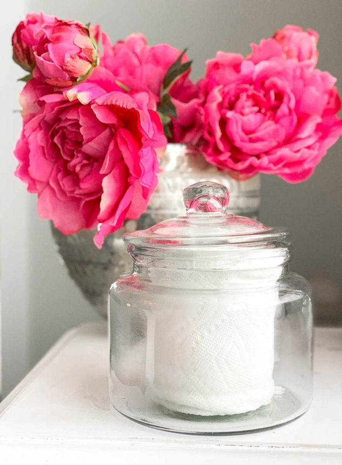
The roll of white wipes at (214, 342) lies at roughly 56.5 cm from the camera.
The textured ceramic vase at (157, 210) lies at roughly 76.3 cm from the camera.
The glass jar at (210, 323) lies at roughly 56.5 cm from the camera.
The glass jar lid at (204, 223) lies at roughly 59.2 cm from the camera.
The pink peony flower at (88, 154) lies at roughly 66.4 cm from the camera.
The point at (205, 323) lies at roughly 56.5 cm from the camera.
